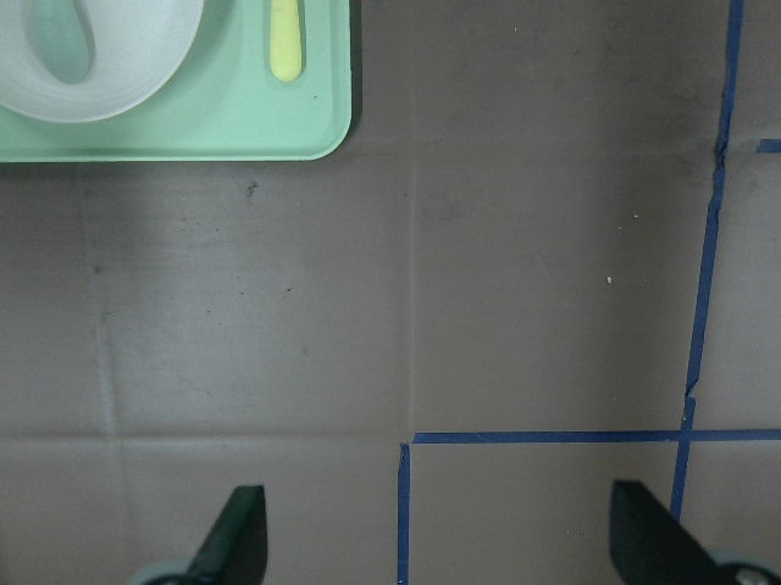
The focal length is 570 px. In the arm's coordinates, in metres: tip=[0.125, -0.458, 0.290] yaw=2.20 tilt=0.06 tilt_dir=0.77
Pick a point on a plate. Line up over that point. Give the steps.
Plate: pixel (133, 68)
Going straight down, the gripper lands at: (407, 306)
Offset right in the image ≈ -0.191 m
Offset up in the image ≈ 0.181 m
Image right, in the arm's axes = (cos(yaw), sin(yaw)) = (cos(2.20), sin(2.20)) = (-0.589, 0.808)
Image up, in the arm's axes = (-sin(yaw), cos(yaw)) = (-0.808, -0.589)
Move = offset right × image right + offset up × image up = -0.191 × (-0.589, 0.808) + 0.181 × (-0.808, -0.589) = (-0.034, -0.261) m
Target = tip + move = (0.125, -0.458) + (-0.034, -0.261) = (0.091, -0.719) m
Distance to move = √((-0.034)² + (-0.261)²) = 0.263 m
Lined up already (within 0.02 m)? 0.263 ≥ 0.02, so no
